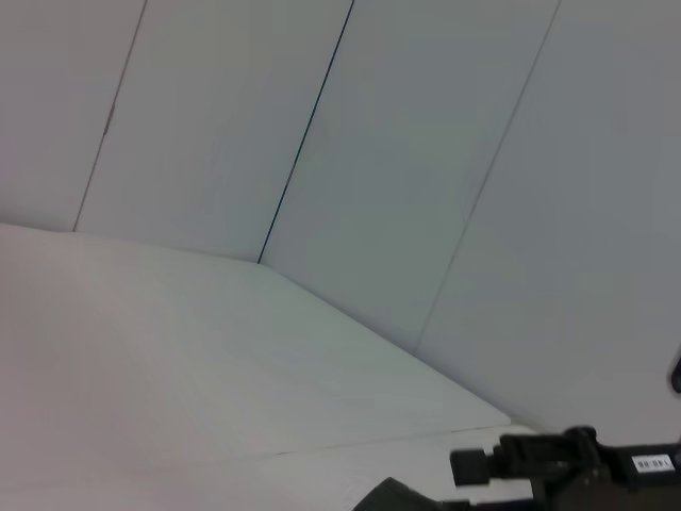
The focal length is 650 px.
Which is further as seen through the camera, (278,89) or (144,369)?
(278,89)

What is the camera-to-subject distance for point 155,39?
0.953 m

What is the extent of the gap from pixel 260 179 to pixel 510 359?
1.801ft

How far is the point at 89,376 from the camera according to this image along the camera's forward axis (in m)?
0.547

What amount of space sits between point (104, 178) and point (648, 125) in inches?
30.13

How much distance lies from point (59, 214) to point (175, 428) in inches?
21.66

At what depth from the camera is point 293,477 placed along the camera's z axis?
511 millimetres

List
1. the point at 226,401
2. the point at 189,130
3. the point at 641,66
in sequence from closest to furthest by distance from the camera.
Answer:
the point at 226,401 < the point at 641,66 < the point at 189,130

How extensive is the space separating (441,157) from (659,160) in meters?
0.323

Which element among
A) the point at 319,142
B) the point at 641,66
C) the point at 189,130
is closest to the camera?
the point at 641,66

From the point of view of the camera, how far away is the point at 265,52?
109.3 cm

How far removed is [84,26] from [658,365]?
0.861m

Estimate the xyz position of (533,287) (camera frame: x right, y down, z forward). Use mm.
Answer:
(284, 40, 925)

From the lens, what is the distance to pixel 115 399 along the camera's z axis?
1.722 feet

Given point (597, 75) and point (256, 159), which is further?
point (256, 159)

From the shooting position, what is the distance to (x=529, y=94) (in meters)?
0.965

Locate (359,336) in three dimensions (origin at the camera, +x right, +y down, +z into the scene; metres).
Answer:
(0.040, 0.121, 1.013)

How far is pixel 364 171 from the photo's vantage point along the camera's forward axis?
3.756 feet

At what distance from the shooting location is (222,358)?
2.298ft

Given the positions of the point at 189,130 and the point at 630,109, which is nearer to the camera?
the point at 630,109

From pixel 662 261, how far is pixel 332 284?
0.538m

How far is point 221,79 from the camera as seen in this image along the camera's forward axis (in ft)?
3.460

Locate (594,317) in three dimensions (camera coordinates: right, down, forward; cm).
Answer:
(34.6, 7.7, 86.8)
